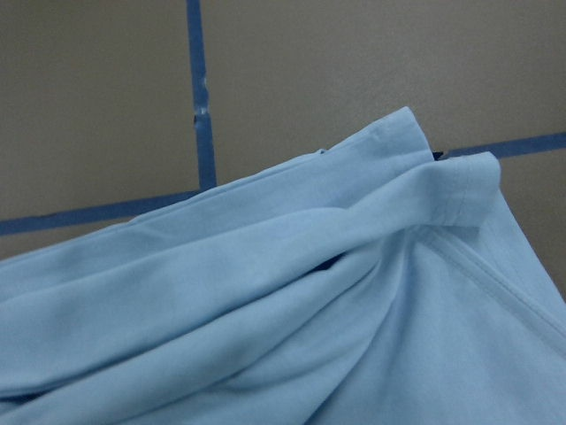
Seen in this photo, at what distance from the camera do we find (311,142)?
24.0cm

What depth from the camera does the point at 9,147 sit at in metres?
0.256

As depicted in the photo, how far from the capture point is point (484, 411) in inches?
6.80

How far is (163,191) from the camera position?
233 millimetres

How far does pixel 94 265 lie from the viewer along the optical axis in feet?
0.702

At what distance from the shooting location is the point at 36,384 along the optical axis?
18.7 cm

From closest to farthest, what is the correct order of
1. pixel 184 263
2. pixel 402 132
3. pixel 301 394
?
pixel 301 394
pixel 184 263
pixel 402 132

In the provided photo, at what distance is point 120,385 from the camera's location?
0.176 meters

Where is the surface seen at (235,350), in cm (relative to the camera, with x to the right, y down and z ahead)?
(-2.1, 6.1, 17.8)

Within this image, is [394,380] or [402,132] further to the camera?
[402,132]

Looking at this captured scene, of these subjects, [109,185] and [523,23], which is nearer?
[109,185]

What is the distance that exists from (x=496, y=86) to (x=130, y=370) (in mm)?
252

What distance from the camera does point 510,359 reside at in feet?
0.597

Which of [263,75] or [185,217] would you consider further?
[263,75]

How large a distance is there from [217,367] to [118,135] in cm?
15.6

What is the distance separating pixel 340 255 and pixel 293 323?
0.040m

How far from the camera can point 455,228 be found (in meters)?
0.207

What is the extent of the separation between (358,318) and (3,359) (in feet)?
0.555

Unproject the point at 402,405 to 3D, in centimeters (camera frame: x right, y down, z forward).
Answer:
(5.1, 8.4, 17.5)

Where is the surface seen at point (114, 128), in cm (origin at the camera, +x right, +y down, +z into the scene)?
(-10.6, -5.1, 25.5)

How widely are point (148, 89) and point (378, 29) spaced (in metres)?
0.158

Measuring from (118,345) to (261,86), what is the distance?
0.560 ft

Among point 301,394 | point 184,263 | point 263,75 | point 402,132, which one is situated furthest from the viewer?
point 263,75
